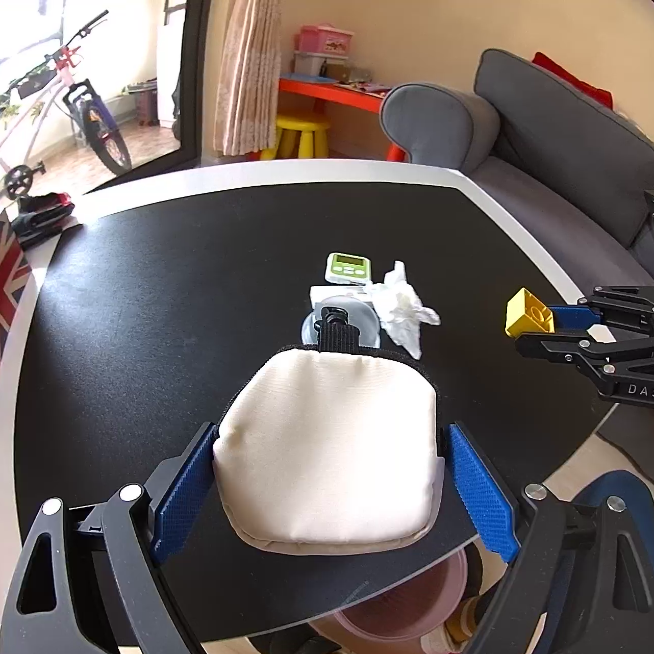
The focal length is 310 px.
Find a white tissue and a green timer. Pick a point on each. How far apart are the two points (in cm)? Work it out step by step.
White tissue: at (399, 307), depth ≈ 24.9 cm
Green timer: at (345, 268), depth ≈ 28.2 cm
Offset across the image ≈ 5.9 cm
Depth offset = 28.2 - 24.9 = 3.3 cm
Straight-line distance = √(offset across the image² + depth offset²) = √(5.9² + 3.3²) = 6.8 cm
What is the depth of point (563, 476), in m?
0.681
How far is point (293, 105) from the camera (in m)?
1.249
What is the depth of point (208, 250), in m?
0.287
